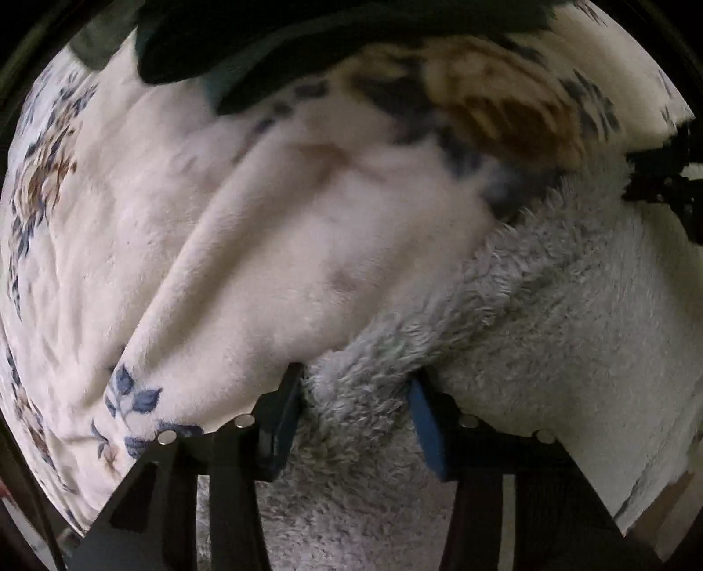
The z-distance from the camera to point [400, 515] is 90 mm.
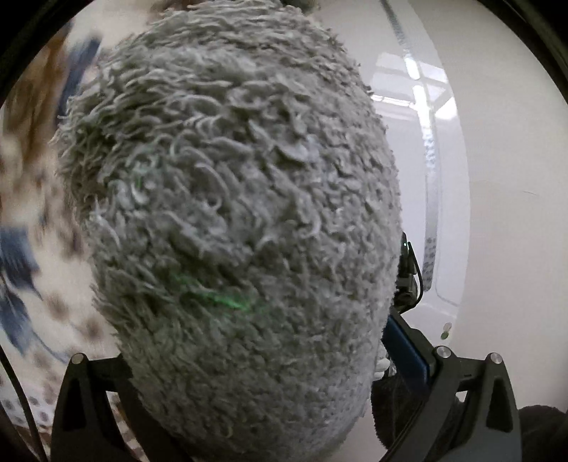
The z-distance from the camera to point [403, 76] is 509 mm.
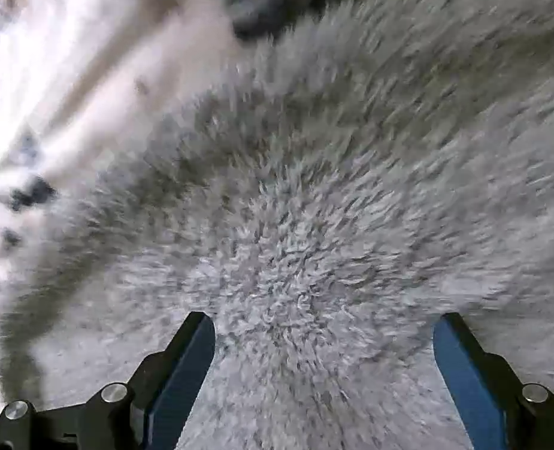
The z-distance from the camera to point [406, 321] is 103 mm.
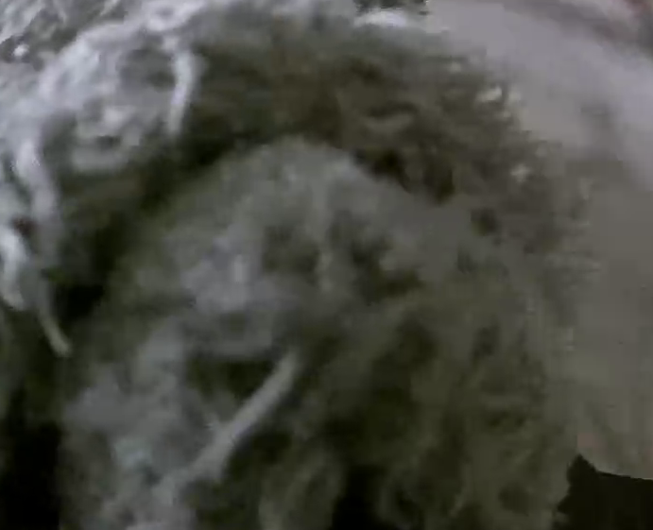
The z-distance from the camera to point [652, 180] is 117 mm.
